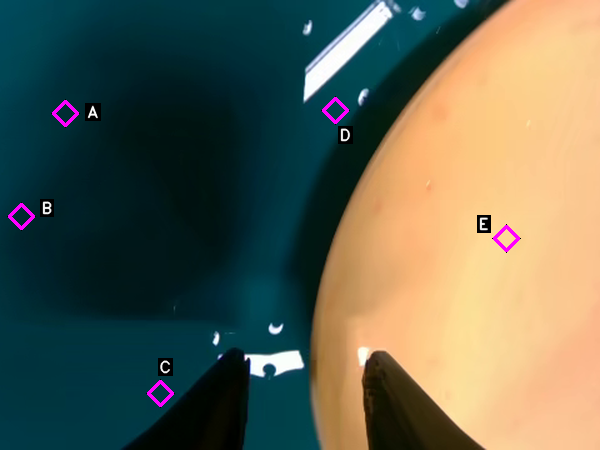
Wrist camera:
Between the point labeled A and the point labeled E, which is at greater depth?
Looks like the point labeled E.
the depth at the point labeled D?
The depth is 10 cm.
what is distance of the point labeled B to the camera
The point labeled B sits about 10 cm away.
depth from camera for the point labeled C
Approximately 11 cm.
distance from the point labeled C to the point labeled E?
Estimated: 11 cm.
